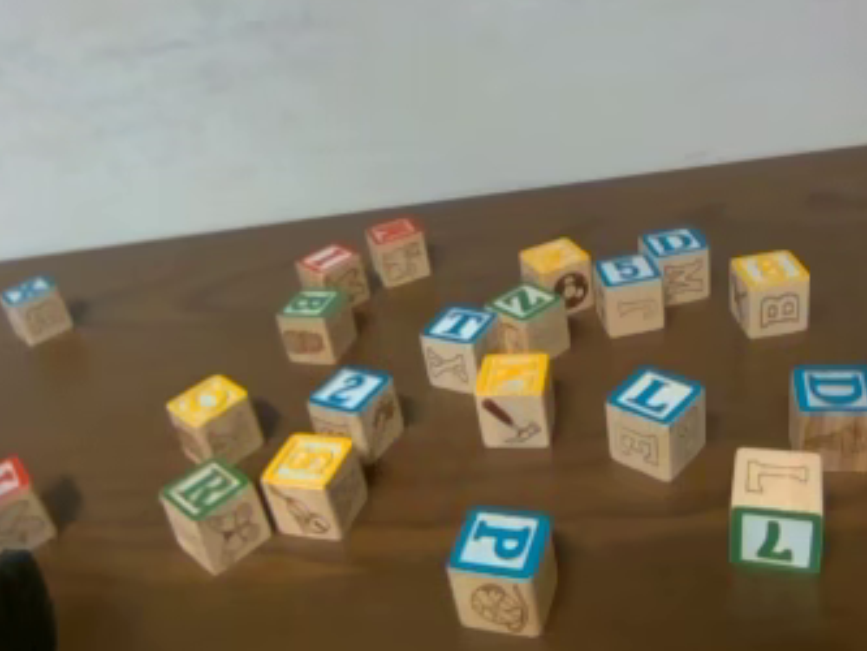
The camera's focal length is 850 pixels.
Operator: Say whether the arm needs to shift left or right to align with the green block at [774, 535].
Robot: Right
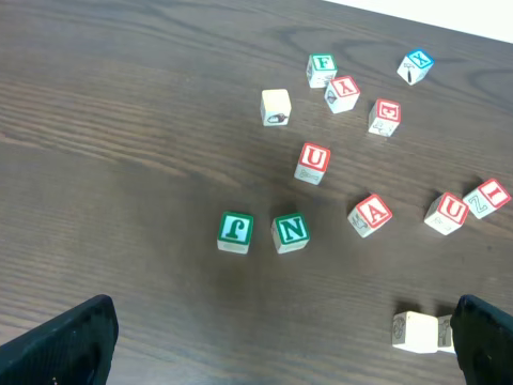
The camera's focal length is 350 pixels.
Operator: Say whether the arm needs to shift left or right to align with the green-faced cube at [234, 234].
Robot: Left
